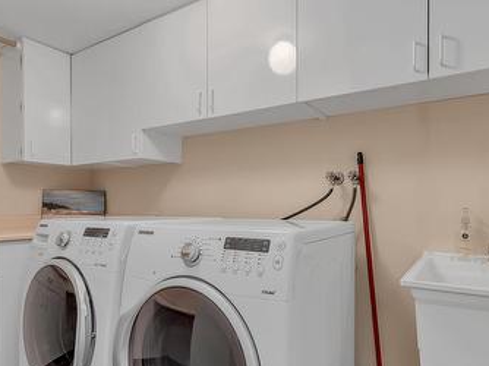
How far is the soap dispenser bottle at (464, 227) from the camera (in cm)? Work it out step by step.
Edges: (465, 207), (465, 254)
True span ≈ 20.7 cm
Span in pixels = 254 - 207 = 47 px
Focal length ≈ 350 px
Distance = focal length × true span / span in pixels = 350 × 20.7 / 47 = 154.1 cm
